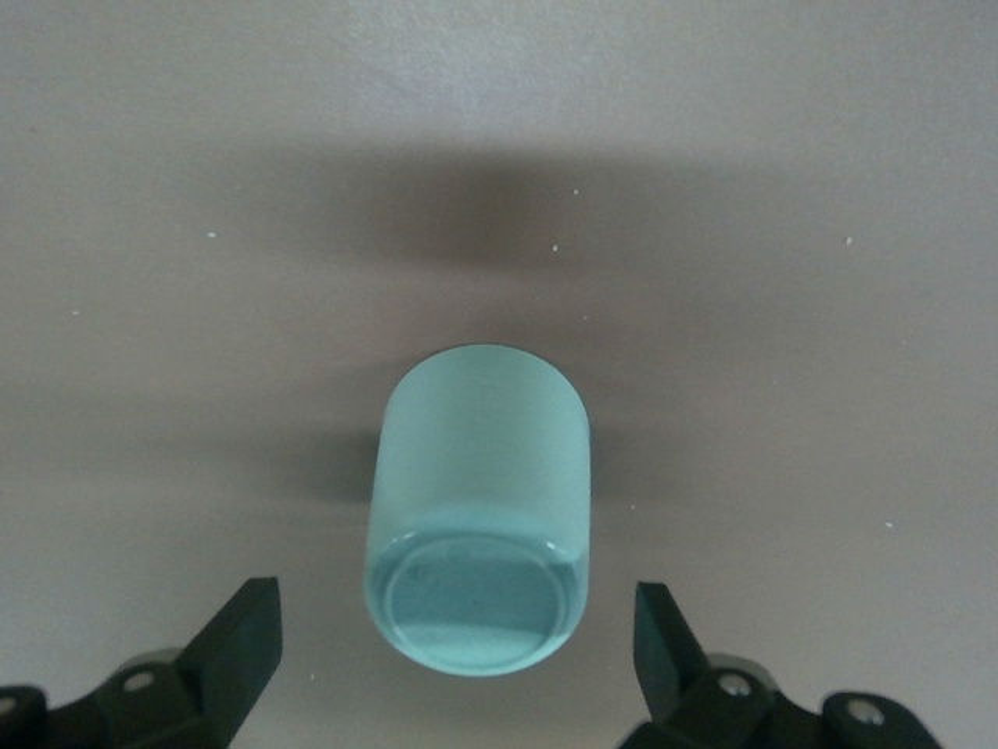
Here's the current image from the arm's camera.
In the wrist camera view, aligning the jaws with the sage green cup at column 481, row 517 takes a move of 6 mm right and 29 mm up.
